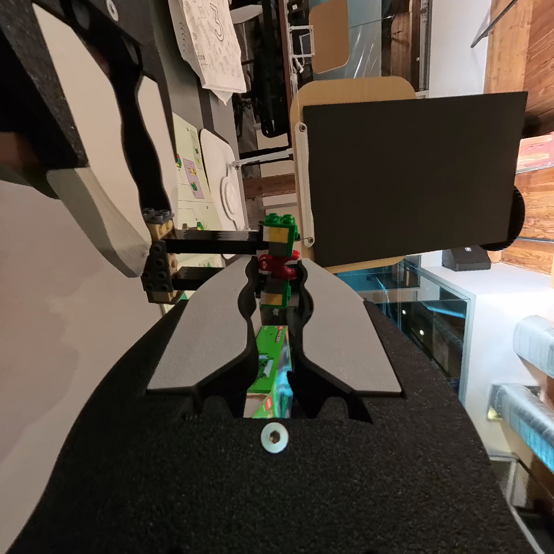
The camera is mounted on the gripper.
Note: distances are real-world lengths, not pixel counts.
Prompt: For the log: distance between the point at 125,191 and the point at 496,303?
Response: 328.8 cm

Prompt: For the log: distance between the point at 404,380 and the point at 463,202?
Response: 57.0 cm

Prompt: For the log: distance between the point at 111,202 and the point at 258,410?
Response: 39.2 cm

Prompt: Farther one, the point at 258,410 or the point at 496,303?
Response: The point at 496,303

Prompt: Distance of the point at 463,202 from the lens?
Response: 47.8 cm

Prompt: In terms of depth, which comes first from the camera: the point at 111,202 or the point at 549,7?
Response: The point at 111,202

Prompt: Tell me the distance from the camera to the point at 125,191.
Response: 9.6 cm

